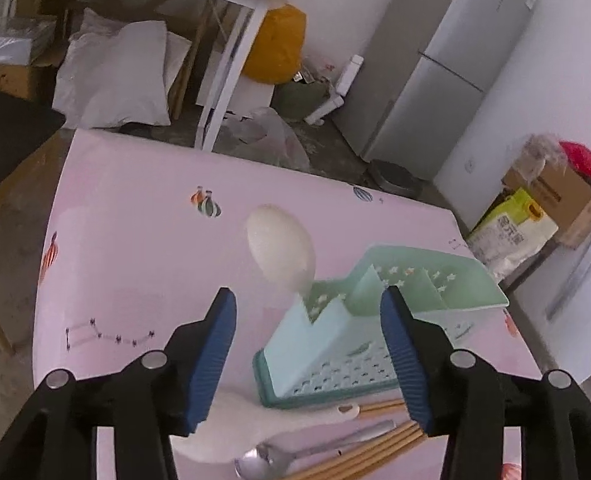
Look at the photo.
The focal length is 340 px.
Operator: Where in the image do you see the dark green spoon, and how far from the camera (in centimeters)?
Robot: not in this picture
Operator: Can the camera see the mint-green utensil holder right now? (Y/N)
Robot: Y
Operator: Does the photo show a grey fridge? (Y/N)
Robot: Y
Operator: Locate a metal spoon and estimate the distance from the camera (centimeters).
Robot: (297, 453), 23.7 cm
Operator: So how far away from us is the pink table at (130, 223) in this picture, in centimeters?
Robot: 33.6
